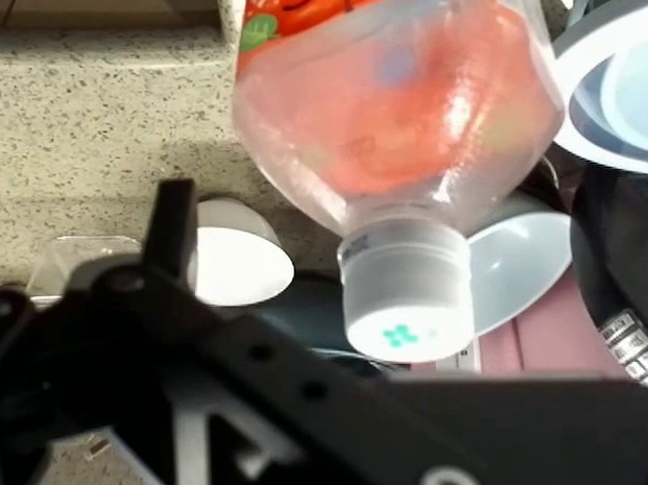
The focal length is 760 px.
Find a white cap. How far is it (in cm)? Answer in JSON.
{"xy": [408, 292], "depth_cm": 17.4}
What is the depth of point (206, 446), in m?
0.10
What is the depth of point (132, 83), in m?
0.57
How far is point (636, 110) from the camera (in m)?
0.41
